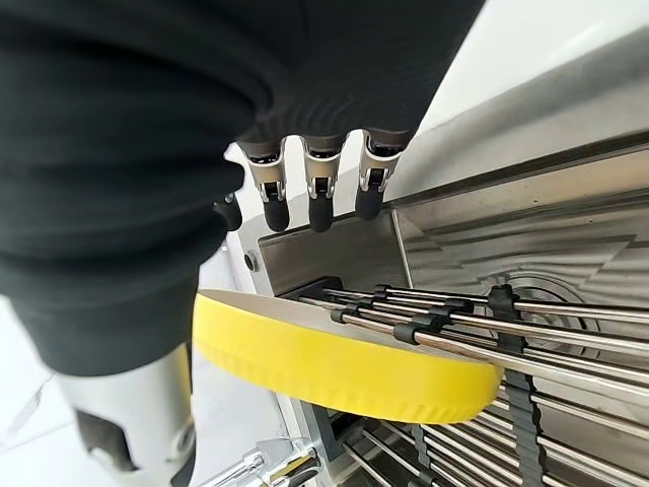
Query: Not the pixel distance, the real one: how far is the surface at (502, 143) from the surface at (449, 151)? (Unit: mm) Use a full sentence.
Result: The real-world distance between the surface at (502, 143) and the surface at (449, 151) is approximately 26 millimetres.
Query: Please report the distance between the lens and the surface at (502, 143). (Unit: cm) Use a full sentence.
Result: Looking through the camera, the surface at (502, 143) is about 12.8 centimetres away.
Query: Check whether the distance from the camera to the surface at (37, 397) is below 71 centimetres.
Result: Yes
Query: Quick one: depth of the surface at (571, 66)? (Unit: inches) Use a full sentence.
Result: Looking through the camera, the surface at (571, 66) is about 4.1 inches away.
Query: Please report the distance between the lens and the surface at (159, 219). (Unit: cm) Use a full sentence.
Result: The estimated depth of the surface at (159, 219) from the camera is 5.1 centimetres.
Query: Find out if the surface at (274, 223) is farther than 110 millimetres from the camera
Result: Yes
